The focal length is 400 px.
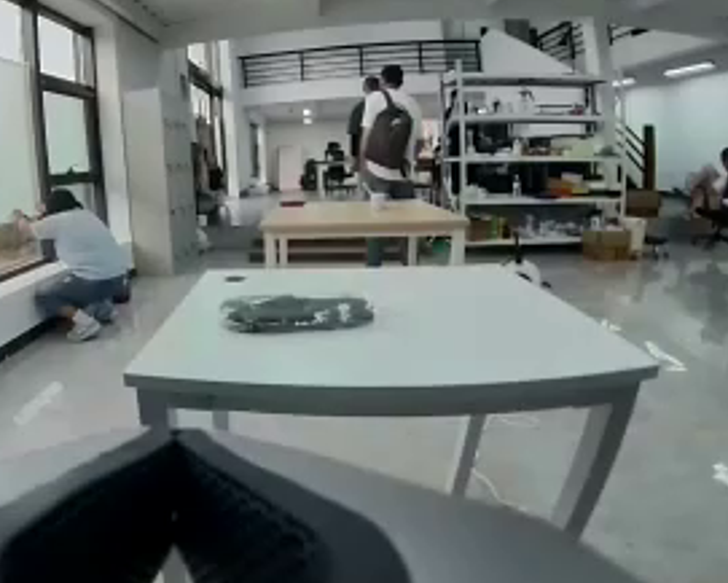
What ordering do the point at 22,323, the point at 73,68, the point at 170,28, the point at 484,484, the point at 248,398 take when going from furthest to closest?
1. the point at 170,28
2. the point at 73,68
3. the point at 22,323
4. the point at 484,484
5. the point at 248,398

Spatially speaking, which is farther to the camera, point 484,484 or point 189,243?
point 189,243

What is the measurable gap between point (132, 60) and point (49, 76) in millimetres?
1225

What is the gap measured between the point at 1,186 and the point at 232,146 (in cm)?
349.6

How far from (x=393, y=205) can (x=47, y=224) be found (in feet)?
7.340

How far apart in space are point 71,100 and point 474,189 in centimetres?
425.3

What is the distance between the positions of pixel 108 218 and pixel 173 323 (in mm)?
3545

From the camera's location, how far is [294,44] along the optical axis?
15.841 ft

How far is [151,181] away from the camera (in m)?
3.402

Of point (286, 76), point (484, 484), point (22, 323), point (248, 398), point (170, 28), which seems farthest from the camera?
point (286, 76)

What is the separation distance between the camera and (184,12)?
367.6 cm

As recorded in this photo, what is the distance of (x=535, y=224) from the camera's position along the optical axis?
4.962 metres

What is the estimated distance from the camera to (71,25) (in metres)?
2.527

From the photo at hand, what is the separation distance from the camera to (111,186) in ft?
10.981

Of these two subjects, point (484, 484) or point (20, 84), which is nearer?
point (484, 484)

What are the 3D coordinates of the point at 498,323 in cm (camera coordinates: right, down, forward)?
(25.3, 6.2, 82.4)

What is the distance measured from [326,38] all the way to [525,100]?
8.455 ft

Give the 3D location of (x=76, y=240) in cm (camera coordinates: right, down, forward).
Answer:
(-175.0, -28.7, 206.2)

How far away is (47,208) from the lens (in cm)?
207.2

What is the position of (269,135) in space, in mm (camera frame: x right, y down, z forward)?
(-1209, -2191, 5389)

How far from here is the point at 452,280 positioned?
1077mm

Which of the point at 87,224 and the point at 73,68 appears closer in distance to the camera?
the point at 87,224

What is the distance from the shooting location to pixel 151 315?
277.9 centimetres
